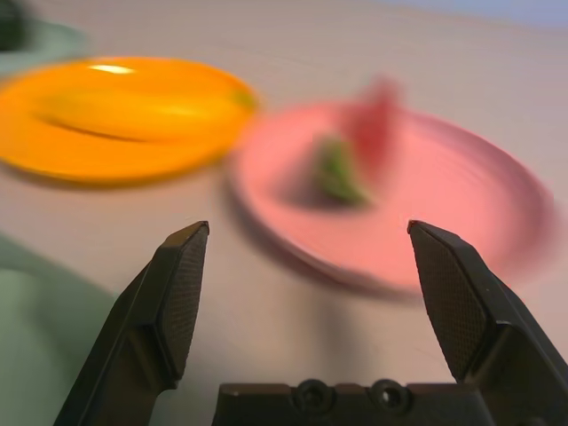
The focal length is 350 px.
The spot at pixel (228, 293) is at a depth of 167mm.
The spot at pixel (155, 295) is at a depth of 85mm.
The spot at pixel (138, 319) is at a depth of 78mm.
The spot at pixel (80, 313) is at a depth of 149mm.
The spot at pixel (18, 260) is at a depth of 168mm.
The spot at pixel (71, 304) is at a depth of 152mm.
